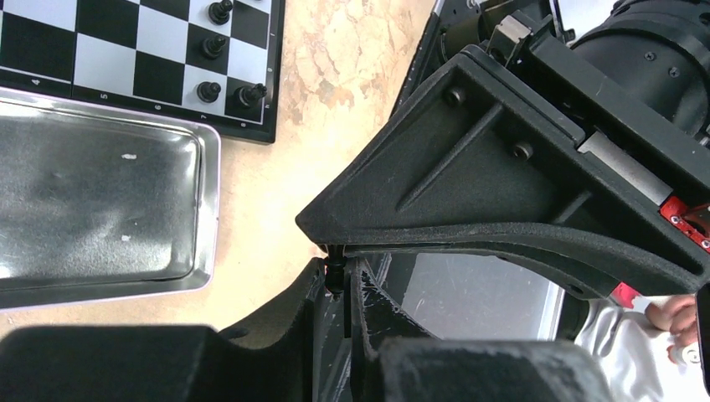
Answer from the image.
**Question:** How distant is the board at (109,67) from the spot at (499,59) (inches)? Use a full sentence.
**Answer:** As the crow flies, the spot at (499,59) to the board at (109,67) is 9.7 in.

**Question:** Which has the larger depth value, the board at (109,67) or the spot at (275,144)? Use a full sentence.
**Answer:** Of the board at (109,67) and the spot at (275,144), the camera is farther from the spot at (275,144).

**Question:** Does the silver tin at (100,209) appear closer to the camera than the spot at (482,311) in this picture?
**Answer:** yes

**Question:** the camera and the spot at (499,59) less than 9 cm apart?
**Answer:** no

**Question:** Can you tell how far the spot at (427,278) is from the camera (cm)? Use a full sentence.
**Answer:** The camera sees the spot at (427,278) at a depth of 46.6 cm.

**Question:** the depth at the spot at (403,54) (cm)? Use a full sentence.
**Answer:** From the lens, the spot at (403,54) is about 43.9 cm away.

